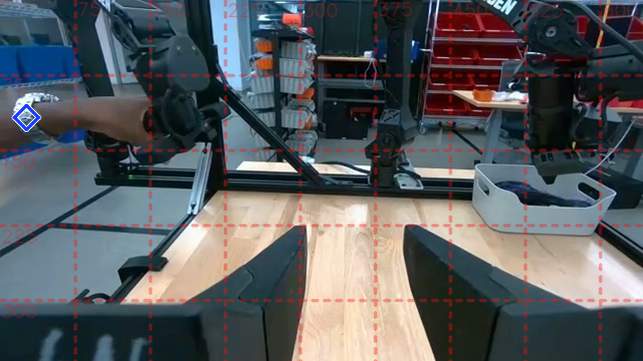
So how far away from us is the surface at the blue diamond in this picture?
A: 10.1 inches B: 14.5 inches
B

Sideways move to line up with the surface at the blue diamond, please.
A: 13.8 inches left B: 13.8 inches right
A

